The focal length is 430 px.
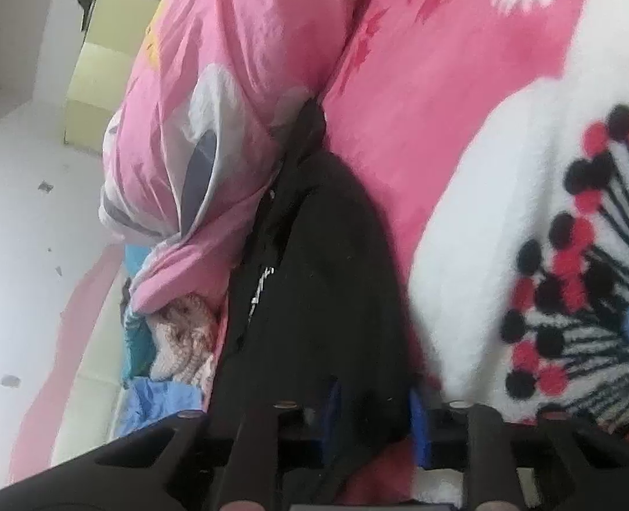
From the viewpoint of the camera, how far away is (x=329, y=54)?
1.880ft

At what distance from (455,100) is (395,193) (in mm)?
59

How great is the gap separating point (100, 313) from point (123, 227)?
1118mm

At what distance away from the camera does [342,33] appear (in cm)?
56.3

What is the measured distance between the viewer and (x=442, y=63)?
235 mm

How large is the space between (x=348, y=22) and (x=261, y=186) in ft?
0.953

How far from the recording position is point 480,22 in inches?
7.92

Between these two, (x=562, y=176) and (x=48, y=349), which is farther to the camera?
(x=48, y=349)

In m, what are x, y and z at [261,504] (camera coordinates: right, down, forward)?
(-0.009, 0.037, 0.057)

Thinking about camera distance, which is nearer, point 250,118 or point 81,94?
point 250,118

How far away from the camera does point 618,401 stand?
0.099 meters

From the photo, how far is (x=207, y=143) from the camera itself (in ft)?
2.046

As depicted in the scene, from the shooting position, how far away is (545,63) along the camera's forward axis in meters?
0.131

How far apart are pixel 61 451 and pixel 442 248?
1567 millimetres

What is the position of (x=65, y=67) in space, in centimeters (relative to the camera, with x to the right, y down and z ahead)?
(-184.3, -138.0, 254.5)

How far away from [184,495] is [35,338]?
1848mm

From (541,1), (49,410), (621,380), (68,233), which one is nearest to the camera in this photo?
(621,380)

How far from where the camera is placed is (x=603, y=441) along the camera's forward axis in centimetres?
6.4

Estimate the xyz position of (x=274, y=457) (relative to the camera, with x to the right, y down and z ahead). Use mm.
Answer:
(-8, 36, 71)

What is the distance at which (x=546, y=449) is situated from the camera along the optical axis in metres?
0.069

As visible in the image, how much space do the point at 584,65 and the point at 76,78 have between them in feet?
9.212

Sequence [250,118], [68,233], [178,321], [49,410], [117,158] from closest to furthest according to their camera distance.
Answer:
[250,118] < [117,158] < [178,321] < [49,410] < [68,233]

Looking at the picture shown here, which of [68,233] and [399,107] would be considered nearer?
[399,107]
